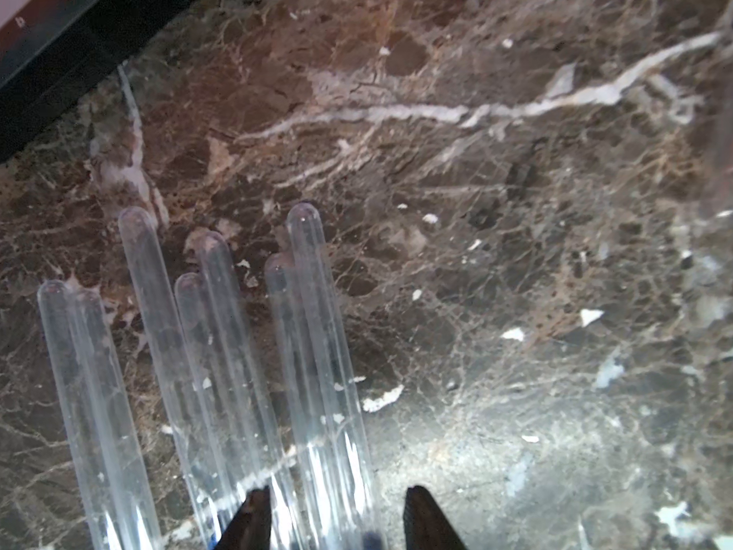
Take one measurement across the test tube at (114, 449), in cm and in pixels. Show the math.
Physical size ≈ 3.1 cm
Edges: (73, 460), (138, 444)
Size in the image = sqrt((138 - 73)^2 + (460 - 444)^2) = 67 px
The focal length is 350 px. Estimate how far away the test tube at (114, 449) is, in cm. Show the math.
Distance from the camera = focal length * physical size / size in the image = 350 * 3.1 / 67 = 16.2 cm
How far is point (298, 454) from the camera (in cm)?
15.7
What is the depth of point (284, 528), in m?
0.16
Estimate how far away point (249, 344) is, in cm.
15.5
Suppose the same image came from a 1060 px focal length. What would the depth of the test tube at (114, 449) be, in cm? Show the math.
Distance from the camera = focal length * physical size / size in the image = 1060 * 3.1 / 67 = 49.0 cm
